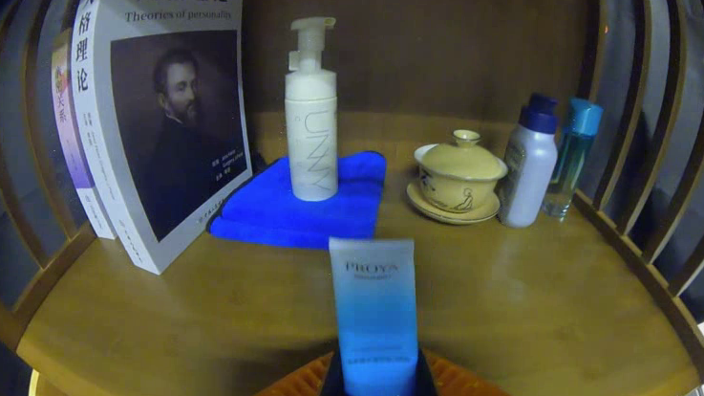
Tell me which of the blue tube near x=374, y=317 and the point at x=331, y=151 sits nearer to the lens. Answer: blue tube near x=374, y=317
If I'm looking through this camera, how far away is the point at x=449, y=322? [cm] Digits only. Answer: 17
Would you say the wooden counter near x=542, y=317 or the folded blue towel near x=265, y=211 is farther from the camera? Answer: folded blue towel
Is the separation between the lidded cup near x=458, y=173 and the camera under 55 cm? (Y/N) Answer: Y.
Estimate the distance that separates the blue tube near x=374, y=317 and the white pump bottle near x=311, y=125. [cm] Digits only. Answer: 17
Which of the two, the point at x=252, y=133 or the point at x=198, y=253, is further from the camera? Answer: point at x=252, y=133
What distance is the white pump bottle near x=311, y=125 from the camera at? [cm] Digits only. Answer: 24
